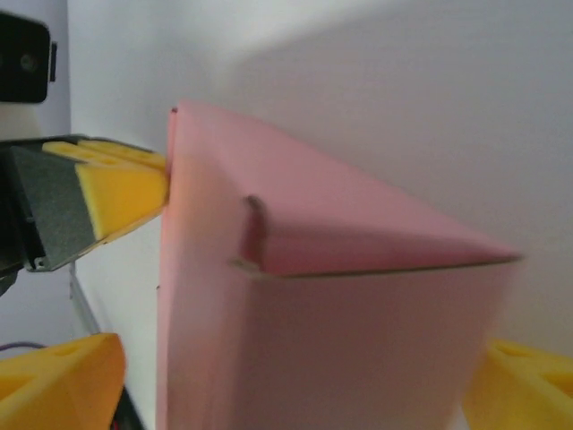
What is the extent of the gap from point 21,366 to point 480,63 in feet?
0.429

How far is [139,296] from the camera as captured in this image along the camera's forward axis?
352 mm

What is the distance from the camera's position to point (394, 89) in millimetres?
114

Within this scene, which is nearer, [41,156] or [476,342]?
[476,342]

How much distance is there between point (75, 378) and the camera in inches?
2.86

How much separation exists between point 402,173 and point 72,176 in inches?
5.43

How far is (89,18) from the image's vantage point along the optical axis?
1.402 feet

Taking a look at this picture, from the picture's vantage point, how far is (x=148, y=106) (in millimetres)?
295

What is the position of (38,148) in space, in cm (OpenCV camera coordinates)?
(-11.8, -3.1, 16.4)

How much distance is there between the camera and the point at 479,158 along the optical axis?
0.096 metres

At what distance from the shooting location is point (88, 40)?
1.457 feet

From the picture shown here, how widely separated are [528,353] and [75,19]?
62.1 cm

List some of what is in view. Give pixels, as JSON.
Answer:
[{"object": "box", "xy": [339, 270]}]

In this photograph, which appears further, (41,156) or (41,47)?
(41,47)

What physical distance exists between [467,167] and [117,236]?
155 millimetres

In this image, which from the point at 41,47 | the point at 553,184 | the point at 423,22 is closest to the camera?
the point at 553,184

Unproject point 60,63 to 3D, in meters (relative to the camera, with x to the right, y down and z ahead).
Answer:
(-0.356, -0.237, 0.541)

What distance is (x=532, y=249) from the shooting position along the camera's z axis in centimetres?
8.8
